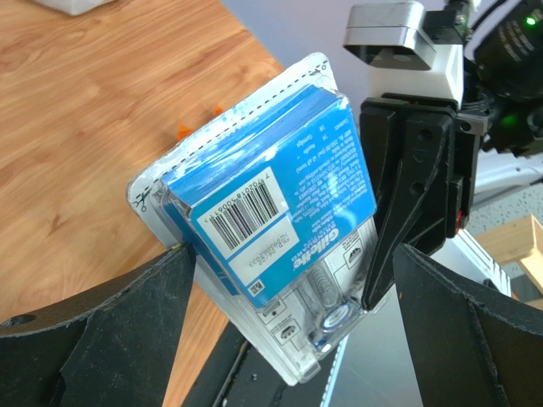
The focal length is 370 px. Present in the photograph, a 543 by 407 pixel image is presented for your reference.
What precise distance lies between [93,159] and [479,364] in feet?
1.392

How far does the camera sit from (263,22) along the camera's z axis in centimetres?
71.2

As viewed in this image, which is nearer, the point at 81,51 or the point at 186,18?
the point at 81,51

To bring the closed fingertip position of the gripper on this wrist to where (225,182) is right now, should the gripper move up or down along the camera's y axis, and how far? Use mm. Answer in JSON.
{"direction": "up", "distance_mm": 28}

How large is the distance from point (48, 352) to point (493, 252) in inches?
52.98

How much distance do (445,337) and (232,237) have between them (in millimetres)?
80

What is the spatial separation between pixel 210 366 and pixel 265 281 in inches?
11.19

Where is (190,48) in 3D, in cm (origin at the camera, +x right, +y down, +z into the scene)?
(-12.6, -24.2, 58.4)

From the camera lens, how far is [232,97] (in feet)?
1.941

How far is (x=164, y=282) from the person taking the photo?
118 millimetres

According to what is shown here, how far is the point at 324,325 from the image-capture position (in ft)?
0.724

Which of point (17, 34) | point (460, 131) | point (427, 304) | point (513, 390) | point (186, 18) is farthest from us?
point (186, 18)

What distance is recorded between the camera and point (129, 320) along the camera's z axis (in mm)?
94

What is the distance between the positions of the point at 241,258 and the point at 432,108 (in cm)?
14.4

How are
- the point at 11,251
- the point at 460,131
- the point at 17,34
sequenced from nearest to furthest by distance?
the point at 460,131 < the point at 11,251 < the point at 17,34

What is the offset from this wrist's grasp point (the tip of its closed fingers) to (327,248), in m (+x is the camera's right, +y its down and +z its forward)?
(0.017, 0.001, 0.022)

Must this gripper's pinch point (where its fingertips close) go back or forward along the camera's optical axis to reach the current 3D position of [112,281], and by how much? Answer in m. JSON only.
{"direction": "back", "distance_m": 0.043}

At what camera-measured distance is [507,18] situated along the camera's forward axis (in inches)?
8.78

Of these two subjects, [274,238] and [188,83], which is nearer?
[274,238]

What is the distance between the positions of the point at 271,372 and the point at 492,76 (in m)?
0.370

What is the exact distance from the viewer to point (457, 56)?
19.6 cm

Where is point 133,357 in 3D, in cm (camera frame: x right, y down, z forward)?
(-3.5, 4.0, 9.6)

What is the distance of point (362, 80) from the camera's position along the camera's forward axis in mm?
727

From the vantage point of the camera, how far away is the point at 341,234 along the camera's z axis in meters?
0.172

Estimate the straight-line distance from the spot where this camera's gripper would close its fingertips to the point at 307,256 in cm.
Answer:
2.0

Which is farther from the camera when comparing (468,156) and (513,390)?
(468,156)

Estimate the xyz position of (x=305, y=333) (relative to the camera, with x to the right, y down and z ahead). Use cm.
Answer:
(2.1, 7.8, 21.9)
